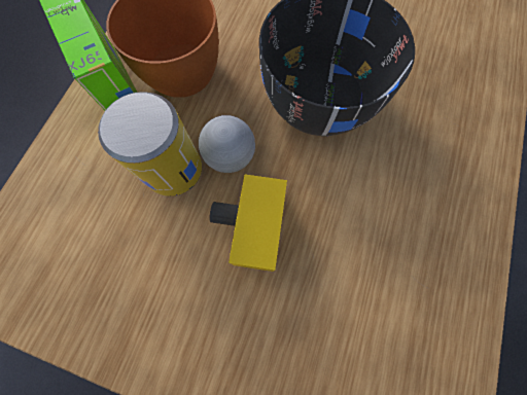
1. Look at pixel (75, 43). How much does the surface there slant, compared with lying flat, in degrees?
about 0 deg
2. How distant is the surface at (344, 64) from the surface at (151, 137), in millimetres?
about 293 millimeters
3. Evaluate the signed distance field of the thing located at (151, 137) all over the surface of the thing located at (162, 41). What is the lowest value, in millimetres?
about 54 millimeters
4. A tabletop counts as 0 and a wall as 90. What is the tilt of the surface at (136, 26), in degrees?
about 81 deg
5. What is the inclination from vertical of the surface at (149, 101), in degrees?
about 90 deg
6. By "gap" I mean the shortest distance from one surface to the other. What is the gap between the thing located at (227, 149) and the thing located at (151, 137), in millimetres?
about 4 millimeters
